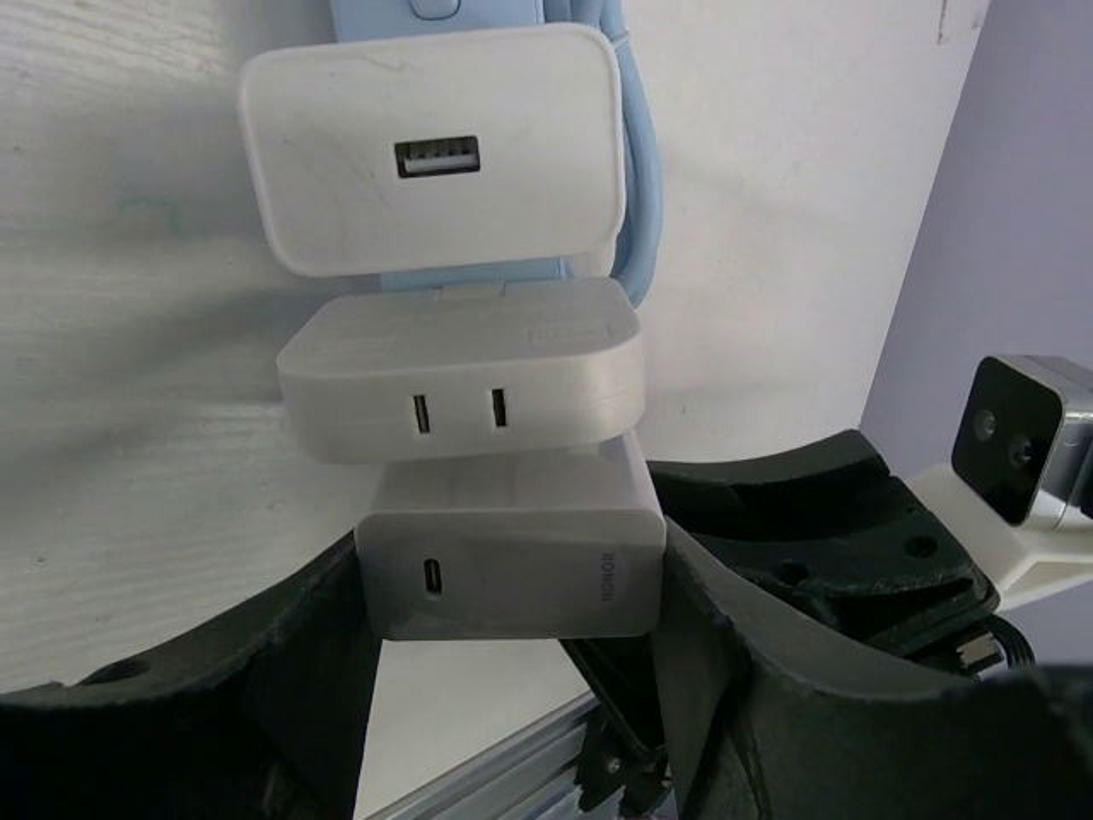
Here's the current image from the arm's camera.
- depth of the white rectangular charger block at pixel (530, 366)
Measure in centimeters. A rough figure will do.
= 11
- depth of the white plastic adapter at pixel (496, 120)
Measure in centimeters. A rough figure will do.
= 10
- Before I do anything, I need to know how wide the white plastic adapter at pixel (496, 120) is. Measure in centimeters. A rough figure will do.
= 3
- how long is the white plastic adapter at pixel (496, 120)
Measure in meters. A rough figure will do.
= 0.06
